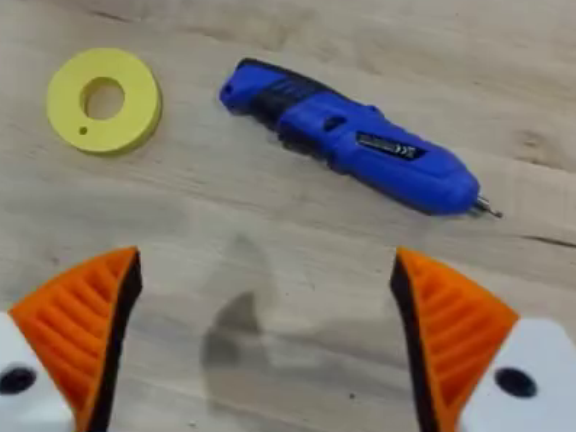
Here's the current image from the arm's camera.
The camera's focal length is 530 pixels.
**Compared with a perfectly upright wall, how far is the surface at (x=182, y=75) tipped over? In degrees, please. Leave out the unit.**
90

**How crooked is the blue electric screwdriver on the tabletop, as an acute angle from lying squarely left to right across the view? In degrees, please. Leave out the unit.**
30

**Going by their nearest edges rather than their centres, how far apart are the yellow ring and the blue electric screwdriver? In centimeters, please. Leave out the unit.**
5.0

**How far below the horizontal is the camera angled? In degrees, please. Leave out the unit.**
79

